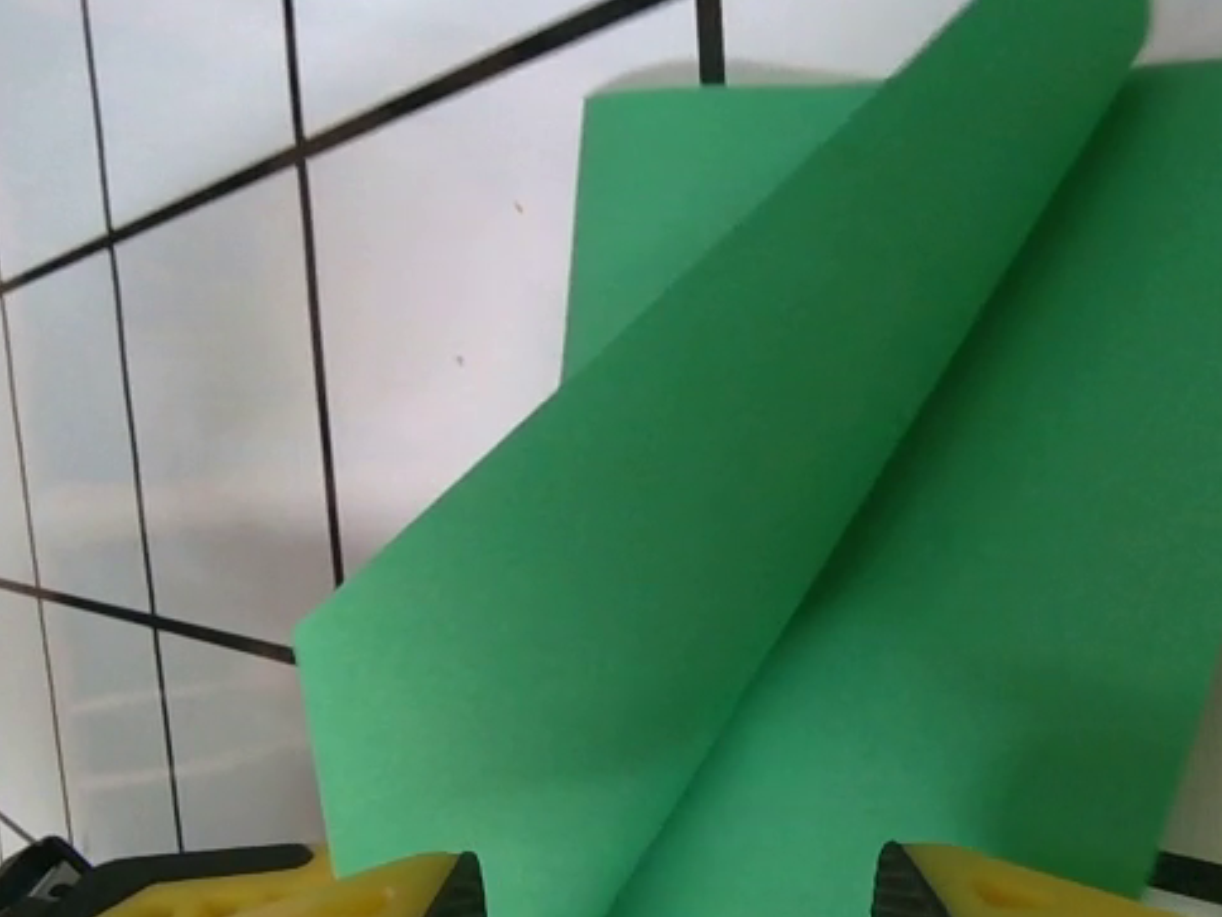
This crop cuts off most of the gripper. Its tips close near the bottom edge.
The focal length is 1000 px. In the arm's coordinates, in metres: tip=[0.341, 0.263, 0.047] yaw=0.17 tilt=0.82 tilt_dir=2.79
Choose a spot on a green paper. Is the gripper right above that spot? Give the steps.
Green paper: at (988, 680)
Where the gripper would land: (868, 806)
Offset right in the image ≈ 0.014 m
Offset up in the image ≈ 0.017 m
Image right, in the arm's axes = (cos(yaw), sin(yaw)) = (cos(0.17), sin(0.17)) = (0.986, 0.169)
Image up, in the arm's axes = (-sin(yaw), cos(yaw)) = (-0.169, 0.986)
Move = offset right * image right + offset up * image up = 0.014 * (0.986, 0.169) + 0.017 * (-0.169, 0.986) = (0.011, 0.019) m
Goal = tip + move = (0.341, 0.263) + (0.011, 0.019) = (0.352, 0.282) m
Distance to move = sqrt(0.011^2 + 0.019^2) = 0.022 m
Lined up (within 0.02 m)? 0.022 >= 0.02, so no
